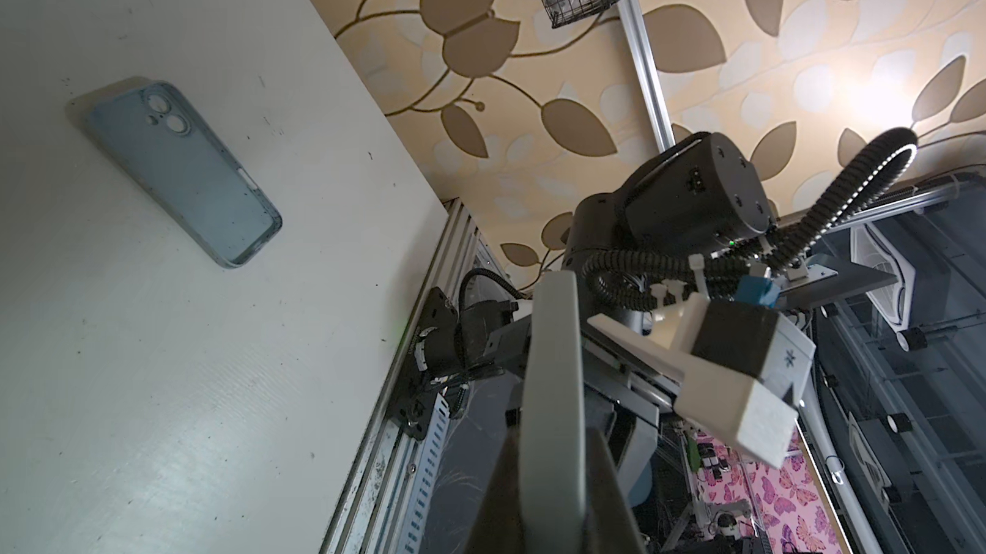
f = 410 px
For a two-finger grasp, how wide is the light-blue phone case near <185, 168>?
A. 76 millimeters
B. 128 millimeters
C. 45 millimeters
A
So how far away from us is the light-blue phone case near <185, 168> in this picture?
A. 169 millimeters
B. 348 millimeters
B
